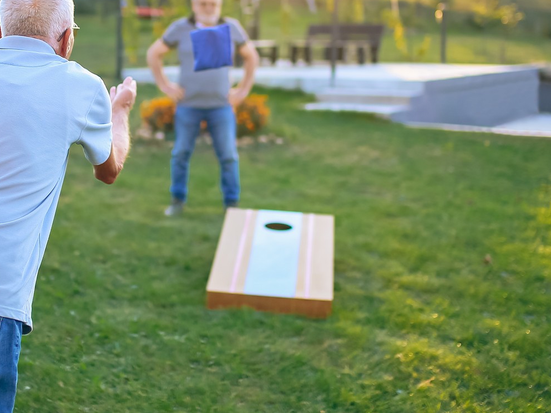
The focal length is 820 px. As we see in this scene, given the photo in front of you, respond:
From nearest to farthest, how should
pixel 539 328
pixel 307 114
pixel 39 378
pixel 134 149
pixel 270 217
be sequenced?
1. pixel 39 378
2. pixel 539 328
3. pixel 270 217
4. pixel 134 149
5. pixel 307 114

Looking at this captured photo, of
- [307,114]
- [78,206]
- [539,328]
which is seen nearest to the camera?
[539,328]

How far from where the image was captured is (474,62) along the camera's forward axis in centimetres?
1936

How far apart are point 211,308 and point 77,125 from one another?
2.82 m

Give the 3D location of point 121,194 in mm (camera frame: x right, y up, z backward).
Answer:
(-1451, 116, -7731)

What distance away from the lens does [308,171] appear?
891cm

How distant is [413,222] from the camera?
7065 millimetres

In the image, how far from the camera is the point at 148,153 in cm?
947

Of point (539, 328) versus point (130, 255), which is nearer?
point (539, 328)

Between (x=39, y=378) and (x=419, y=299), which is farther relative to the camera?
(x=419, y=299)

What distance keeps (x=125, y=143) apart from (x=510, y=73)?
13.6m

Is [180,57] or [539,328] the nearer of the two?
[539,328]

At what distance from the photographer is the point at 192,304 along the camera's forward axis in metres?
5.14

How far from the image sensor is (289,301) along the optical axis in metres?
4.99

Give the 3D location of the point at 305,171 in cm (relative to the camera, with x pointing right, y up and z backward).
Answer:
(32, 38, -887)

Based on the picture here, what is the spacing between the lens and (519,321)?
5020 millimetres

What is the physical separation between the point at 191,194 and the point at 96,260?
199 centimetres

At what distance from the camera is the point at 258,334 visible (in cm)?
472

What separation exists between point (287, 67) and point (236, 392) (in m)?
12.3

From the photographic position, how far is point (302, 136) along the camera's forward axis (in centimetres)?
1064

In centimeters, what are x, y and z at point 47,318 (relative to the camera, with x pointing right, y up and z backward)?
(-134, -66, -481)

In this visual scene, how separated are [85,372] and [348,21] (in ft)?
52.9

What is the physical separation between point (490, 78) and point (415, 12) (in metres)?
14.1
